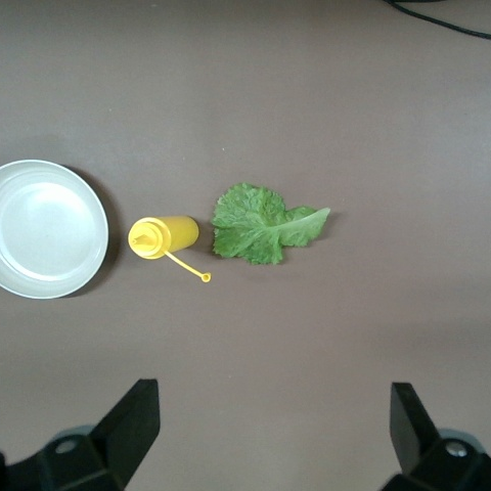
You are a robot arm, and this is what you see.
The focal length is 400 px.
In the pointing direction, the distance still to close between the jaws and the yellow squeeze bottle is 11.3 inches.
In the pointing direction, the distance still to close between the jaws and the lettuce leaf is 16.1 inches.
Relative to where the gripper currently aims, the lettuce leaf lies 1.6 inches to the left and 1.8 inches up.
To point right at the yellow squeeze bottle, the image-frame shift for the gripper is up.
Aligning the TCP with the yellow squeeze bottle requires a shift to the left.
